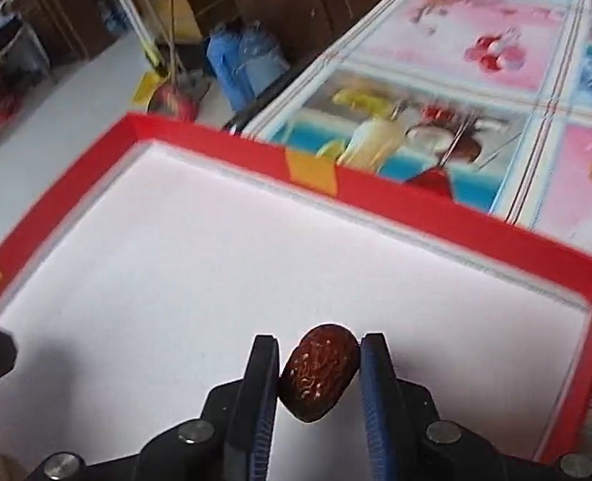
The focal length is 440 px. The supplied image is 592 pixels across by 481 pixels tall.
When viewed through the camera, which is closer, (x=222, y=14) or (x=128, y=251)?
(x=128, y=251)

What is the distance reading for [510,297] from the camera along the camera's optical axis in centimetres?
14.6

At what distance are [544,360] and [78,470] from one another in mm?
138

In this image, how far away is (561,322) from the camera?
0.134 m

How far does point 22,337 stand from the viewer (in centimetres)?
19.8

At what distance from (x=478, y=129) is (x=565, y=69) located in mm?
87

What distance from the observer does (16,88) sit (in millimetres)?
3256

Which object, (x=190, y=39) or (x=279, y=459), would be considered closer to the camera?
(x=279, y=459)

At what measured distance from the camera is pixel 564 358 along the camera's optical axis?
0.126 metres

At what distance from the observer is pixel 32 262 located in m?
0.224

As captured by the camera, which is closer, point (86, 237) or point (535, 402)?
point (535, 402)

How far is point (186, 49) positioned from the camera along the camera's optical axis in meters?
1.981

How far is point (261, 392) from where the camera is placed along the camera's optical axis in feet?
0.303

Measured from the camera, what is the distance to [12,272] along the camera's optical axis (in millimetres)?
216

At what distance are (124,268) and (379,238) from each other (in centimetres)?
12.2

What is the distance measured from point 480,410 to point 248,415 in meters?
0.083

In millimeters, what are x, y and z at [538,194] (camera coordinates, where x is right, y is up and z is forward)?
(108, 21, 177)

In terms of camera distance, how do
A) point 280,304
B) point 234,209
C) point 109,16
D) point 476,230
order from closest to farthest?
point 476,230, point 280,304, point 234,209, point 109,16

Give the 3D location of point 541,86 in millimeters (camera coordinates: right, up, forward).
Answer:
(142, 90, 219)

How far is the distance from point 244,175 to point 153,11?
2.109m

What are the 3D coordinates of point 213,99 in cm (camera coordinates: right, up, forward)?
(-37.7, 63.5, 191.5)

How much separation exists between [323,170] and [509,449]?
0.409 feet

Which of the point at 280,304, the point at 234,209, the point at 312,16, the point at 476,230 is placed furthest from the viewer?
the point at 312,16
